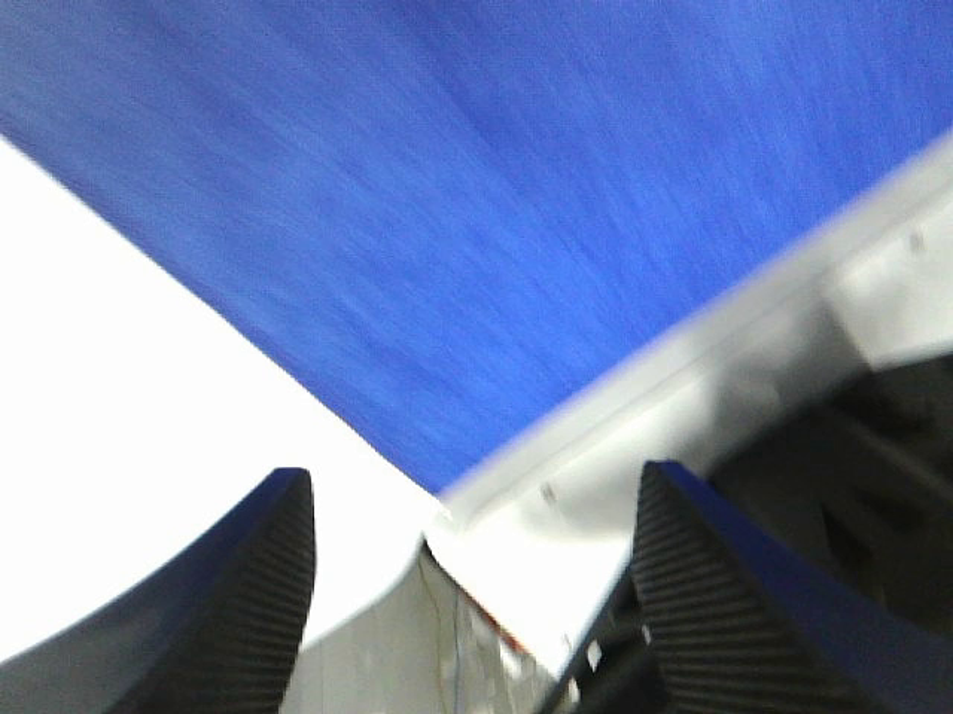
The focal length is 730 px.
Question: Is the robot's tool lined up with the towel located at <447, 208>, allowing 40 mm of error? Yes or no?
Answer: yes

